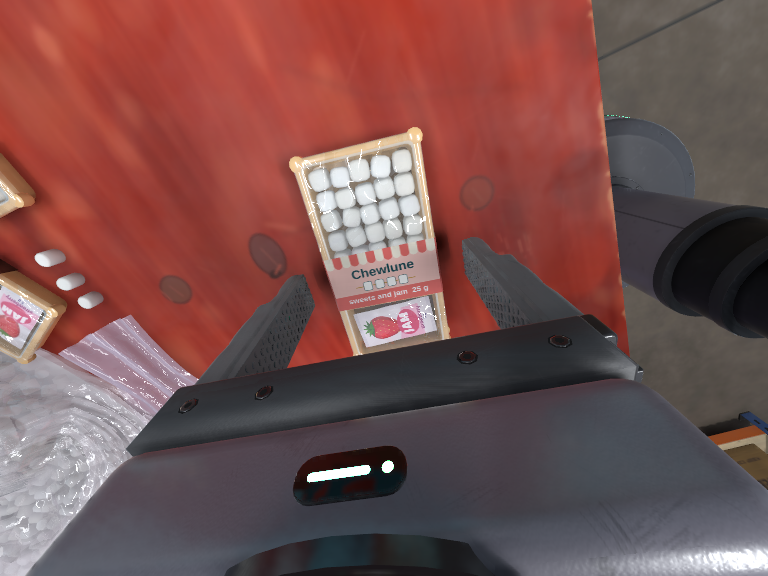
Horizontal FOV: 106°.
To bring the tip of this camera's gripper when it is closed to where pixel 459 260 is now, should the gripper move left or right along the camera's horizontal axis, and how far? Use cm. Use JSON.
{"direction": "right", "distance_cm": 5.4}

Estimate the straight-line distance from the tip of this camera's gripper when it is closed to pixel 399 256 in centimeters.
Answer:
1.8

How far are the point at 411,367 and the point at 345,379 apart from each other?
0.053 feet

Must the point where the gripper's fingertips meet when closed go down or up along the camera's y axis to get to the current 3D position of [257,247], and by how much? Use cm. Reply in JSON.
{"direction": "up", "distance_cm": 2.0}

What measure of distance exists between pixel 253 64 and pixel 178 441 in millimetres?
186

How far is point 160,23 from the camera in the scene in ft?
0.501

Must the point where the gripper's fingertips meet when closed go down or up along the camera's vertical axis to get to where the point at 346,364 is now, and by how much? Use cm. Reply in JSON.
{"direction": "down", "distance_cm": 2.9}

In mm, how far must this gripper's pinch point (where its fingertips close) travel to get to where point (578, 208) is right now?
136

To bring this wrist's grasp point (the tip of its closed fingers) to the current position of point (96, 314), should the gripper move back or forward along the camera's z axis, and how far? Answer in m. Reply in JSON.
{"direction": "forward", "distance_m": 0.043}

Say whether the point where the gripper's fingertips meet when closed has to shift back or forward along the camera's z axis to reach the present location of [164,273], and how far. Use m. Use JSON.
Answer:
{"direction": "forward", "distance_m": 0.028}

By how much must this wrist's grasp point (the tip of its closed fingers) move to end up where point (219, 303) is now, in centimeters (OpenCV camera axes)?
(-12.8, 2.1, 3.9)

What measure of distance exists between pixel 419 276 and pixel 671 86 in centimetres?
107.1

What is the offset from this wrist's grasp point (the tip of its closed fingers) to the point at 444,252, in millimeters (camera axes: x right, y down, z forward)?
(43, -16, 20)

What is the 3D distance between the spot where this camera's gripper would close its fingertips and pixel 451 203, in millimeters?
65

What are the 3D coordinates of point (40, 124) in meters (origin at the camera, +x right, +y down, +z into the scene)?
(-0.205, -0.097, 0.173)

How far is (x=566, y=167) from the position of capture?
0.596 ft

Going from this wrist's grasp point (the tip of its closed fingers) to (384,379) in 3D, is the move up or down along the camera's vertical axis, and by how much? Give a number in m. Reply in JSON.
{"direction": "down", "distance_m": 0.030}

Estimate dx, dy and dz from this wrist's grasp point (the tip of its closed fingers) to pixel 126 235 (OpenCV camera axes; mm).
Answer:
(-179, -28, 16)

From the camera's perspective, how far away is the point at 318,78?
0.163 metres

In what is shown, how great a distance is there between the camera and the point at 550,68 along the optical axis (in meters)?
0.160
